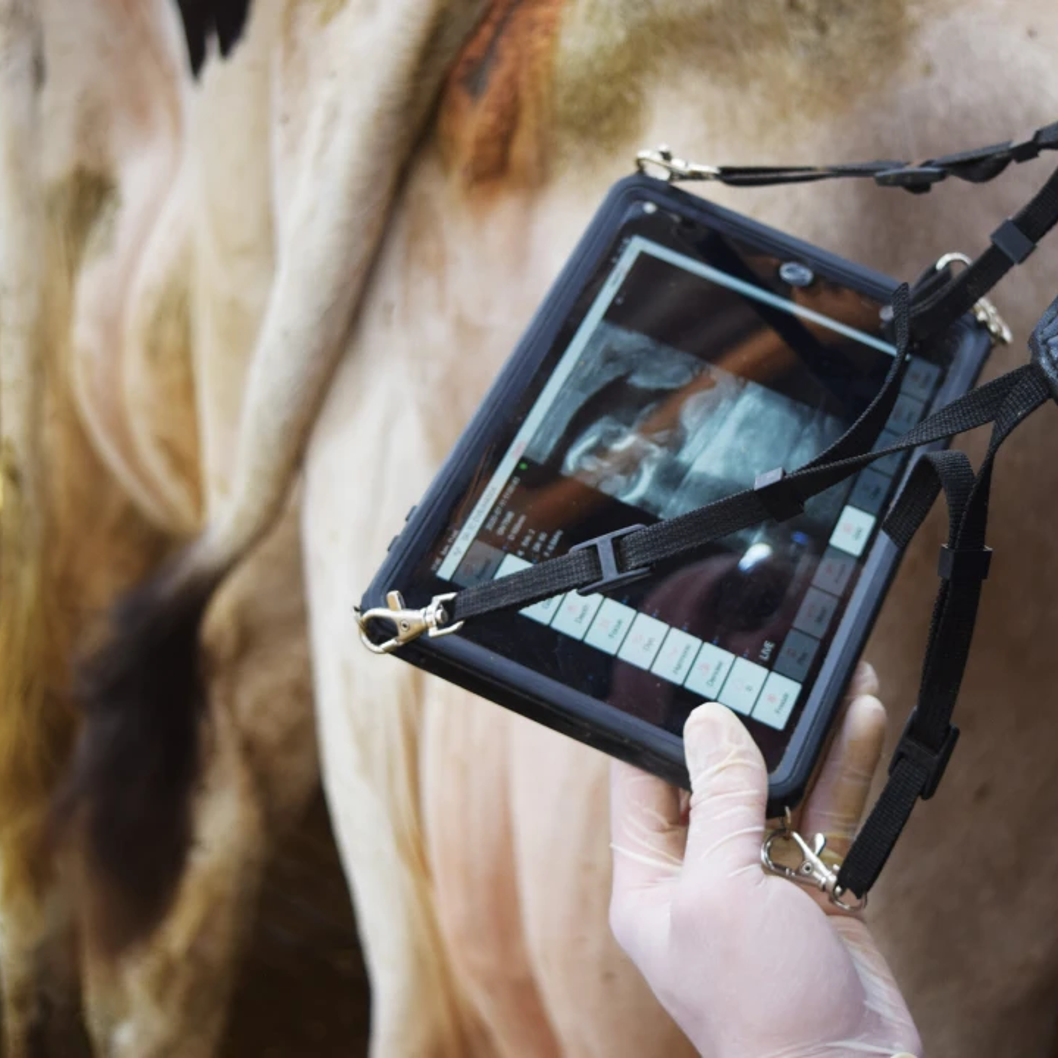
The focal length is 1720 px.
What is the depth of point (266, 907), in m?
0.905
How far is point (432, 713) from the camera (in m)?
0.695
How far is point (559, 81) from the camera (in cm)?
68.6
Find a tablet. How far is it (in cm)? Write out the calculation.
Pixel: (657, 444)
Opposite edges: (575, 738), (779, 235)
Size in the image = sqrt((779 - 575)^2 + (738 - 235)^2) = 543 px
True size: about 18.9 cm
Distance = focal length * true size / size in the image = 1720 * 18.9 / 543 = 59.9 cm
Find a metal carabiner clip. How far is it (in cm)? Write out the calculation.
Pixel: (406, 622)
Opposite edges: (357, 631), (460, 622)
Size in the image = sqrt((460 - 357)^2 + (631 - 622)^2) = 103 px
True size: about 3.3 cm
Distance = focal length * true size / size in the image = 1720 * 3.3 / 103 = 55.1 cm
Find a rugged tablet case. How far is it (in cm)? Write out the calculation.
Pixel: (490, 419)
Opposite edges: (570, 736), (742, 216)
Size in the image = sqrt((742 - 570)^2 + (736 - 216)^2) = 548 px
True size: about 18.5 cm
Distance = focal length * true size / size in the image = 1720 * 18.5 / 548 = 58.1 cm
